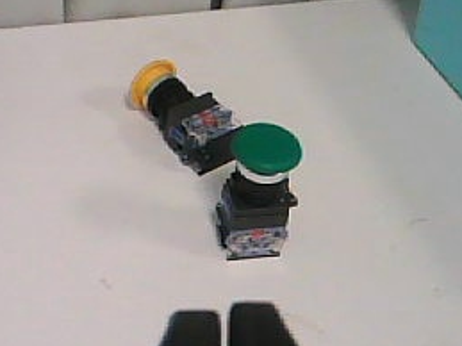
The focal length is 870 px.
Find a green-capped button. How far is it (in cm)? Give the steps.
Position in the image: (264, 147)
Edges: (232, 149), (300, 149)
Size in pixels = 300 - 232 = 68 px
True size ≈ 3.6 cm
Distance from the camera = focal length * true size / size in pixels = 870 * 3.6 / 68 = 46.1 cm
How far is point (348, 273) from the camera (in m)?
0.497
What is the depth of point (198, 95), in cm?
60.3
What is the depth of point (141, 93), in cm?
56.8
